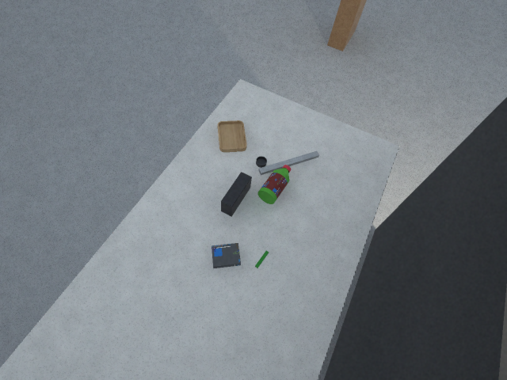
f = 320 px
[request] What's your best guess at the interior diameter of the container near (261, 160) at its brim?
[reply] 0.035 m
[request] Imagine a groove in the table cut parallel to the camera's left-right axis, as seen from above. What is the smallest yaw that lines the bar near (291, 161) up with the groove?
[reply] 23°
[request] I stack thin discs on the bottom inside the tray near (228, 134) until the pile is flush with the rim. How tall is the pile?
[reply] 0.015 m
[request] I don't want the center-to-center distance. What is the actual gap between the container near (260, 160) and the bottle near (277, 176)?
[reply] 0.051 m
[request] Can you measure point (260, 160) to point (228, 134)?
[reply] 0.162 m
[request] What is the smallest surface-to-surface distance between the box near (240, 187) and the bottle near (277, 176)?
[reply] 0.037 m
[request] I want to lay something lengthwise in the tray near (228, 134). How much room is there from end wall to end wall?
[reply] 0.127 m
